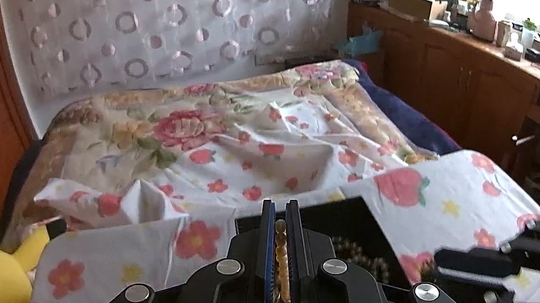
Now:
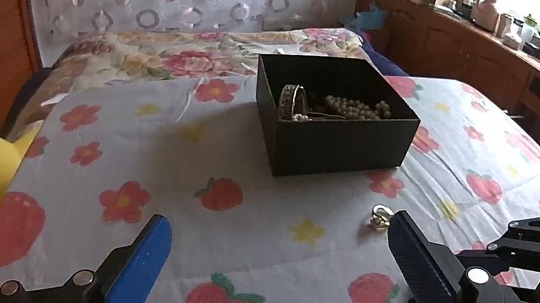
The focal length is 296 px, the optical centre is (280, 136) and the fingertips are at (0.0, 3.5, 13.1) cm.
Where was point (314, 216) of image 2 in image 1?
out of view
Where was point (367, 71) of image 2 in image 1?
[362, 216]
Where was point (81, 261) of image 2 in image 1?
out of view
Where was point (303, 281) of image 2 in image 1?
out of view
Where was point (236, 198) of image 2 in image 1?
out of view
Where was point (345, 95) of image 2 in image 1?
[341, 234]
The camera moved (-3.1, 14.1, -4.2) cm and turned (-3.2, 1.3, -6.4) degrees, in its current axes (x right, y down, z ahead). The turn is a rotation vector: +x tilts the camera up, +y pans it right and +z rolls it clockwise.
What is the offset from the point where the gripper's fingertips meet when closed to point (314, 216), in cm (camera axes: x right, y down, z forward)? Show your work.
Same point in image 1: out of view, so can't triangulate
Depth ≈ 21.6 cm
Right of the camera ≈ 2.5 cm
Down from the camera ≈ 6.1 cm
Offset = (right, down, depth) - fingertips = (2.5, 6.1, 21.6) - (0.0, 3.5, 13.1) = (2.5, 2.6, 8.5) cm
Between the fingers? no
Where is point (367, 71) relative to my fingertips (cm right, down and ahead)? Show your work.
Same point in image 1: (362, 216)
Lens distortion: small
With the camera's turn undone = (362, 216) rotated by (3.2, -1.3, 6.4) degrees = (345, 206)
Disparity in y = 206 - 71 = 135 px
Pixels from centre = 206 - 136 = 70 px
Depth = (focal length · move down - pixels from centre · move ahead) / disparity = (296 · 14.1 - 70 · (-4.2)) / 135 = (4173.6 - (-294)) / 135 = 4467.6 / 135 = 33.1 cm
Right of the camera ≈ 10.2 cm
Down from the camera ≈ -7.6 cm
Offset = (right, down, depth) - fingertips = (10.2, -7.6, 33.1) - (0.0, 3.5, 13.1) = (10.2, -11.1, 20.0) cm
Between the fingers? no
